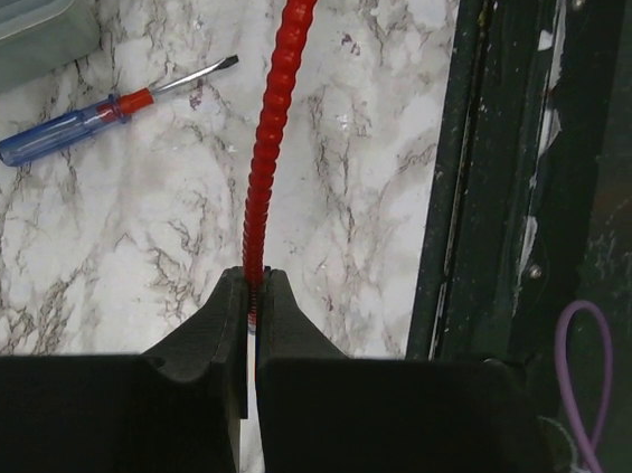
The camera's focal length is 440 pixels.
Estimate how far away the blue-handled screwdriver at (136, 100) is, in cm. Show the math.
True size ≈ 19.2 cm
Edges: (0, 157), (238, 59)
Size in the image = sqrt((238 - 0)^2 + (157 - 59)^2) = 257 px
Depth = focal length * true size / size in the image = 440 * 19.2 / 257 = 32.9 cm
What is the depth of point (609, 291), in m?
0.406
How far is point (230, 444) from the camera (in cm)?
8.0
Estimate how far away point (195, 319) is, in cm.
9.8
